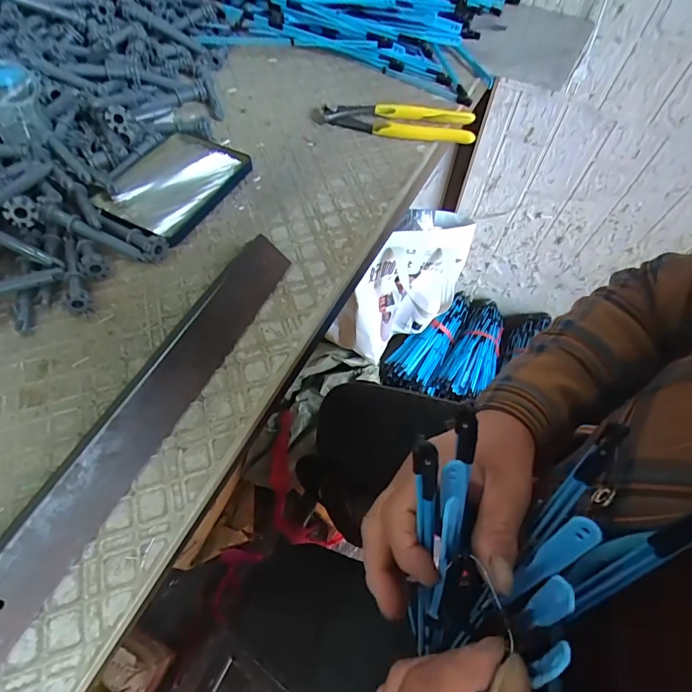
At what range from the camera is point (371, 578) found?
227mm

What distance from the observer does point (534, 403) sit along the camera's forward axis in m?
0.268

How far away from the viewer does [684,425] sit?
205mm

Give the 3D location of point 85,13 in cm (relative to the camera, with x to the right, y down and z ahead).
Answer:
(-28.3, -36.2, 45.4)

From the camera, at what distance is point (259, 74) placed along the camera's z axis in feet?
1.663

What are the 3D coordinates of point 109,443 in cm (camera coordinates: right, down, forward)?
(-14.4, 5.9, 25.5)

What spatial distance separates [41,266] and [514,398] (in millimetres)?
372

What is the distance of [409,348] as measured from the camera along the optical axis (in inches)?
37.96

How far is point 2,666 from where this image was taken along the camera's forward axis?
0.710 ft

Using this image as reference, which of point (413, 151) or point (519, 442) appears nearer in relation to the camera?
point (519, 442)

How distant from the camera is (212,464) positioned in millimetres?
272

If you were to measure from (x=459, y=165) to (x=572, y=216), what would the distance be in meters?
0.243

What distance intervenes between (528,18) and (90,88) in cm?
56.1

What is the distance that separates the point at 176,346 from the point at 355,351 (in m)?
0.631

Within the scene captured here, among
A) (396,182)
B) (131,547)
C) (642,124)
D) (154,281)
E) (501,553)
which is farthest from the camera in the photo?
(642,124)

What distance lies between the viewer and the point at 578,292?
94.0 cm

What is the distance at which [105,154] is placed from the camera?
15.58 inches

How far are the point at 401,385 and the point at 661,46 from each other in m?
0.700

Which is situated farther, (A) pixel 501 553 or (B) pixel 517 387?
(B) pixel 517 387

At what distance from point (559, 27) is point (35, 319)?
712mm

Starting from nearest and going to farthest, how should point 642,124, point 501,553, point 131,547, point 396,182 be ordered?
point 501,553, point 131,547, point 396,182, point 642,124

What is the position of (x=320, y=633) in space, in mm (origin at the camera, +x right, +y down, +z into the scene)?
(-25, 279, 406)
